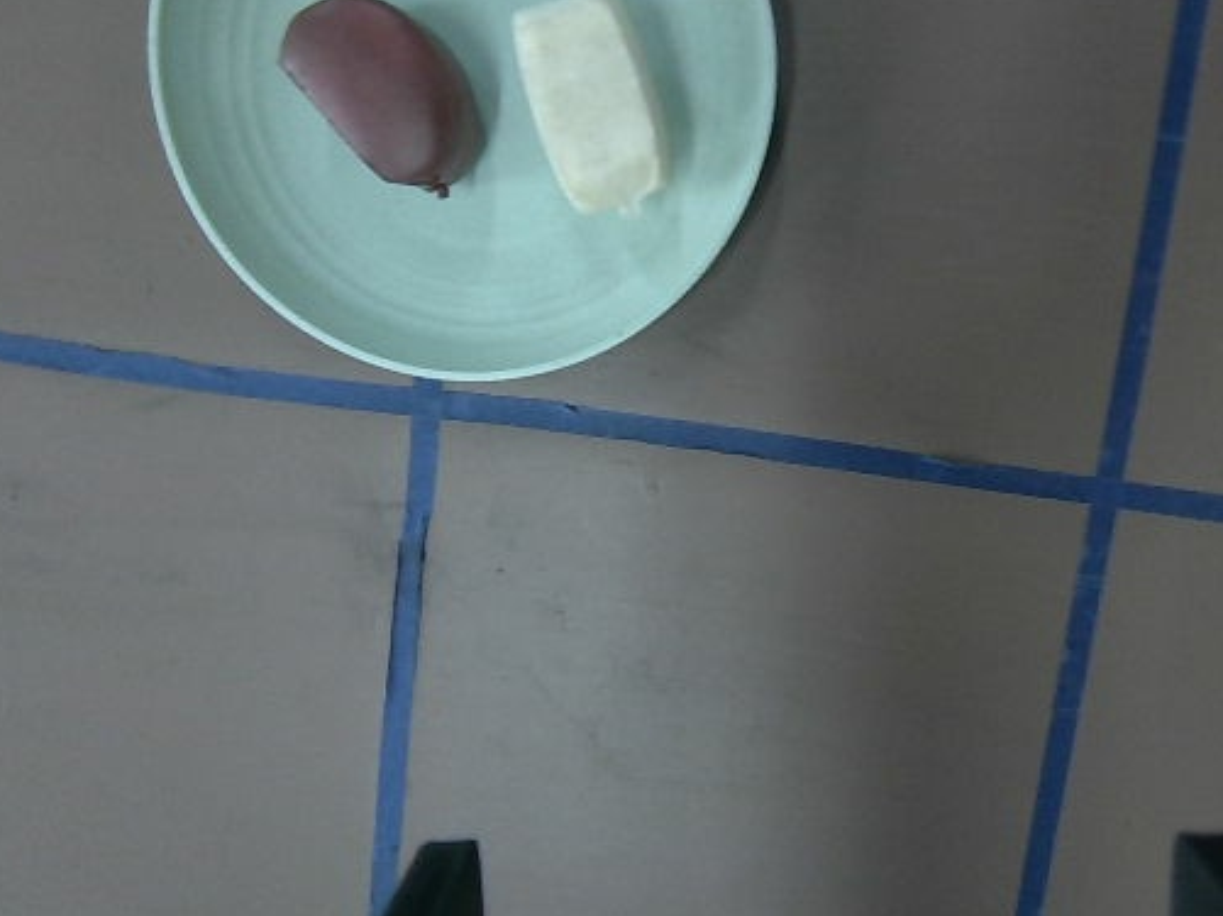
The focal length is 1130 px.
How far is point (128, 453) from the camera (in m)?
0.405
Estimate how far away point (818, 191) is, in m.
0.384
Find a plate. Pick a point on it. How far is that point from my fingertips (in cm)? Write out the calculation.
Where the fingertips would meet: pixel (819, 863), depth ≈ 16.0 cm
Plate: pixel (489, 282), depth ≈ 38.9 cm
Ahead = object depth - fingertip depth = 38.9 - 16.0 = 22.9 cm
Right of the fingertips ≈ -9.7 cm
Down from the fingertips ≈ -11.7 cm
Total distance = sqrt(ahead^2 + right^2 + down^2) = sqrt(22.9^2 + (-9.7)^2 + (-11.7)^2) = 27.5 cm
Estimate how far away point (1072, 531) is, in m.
0.399
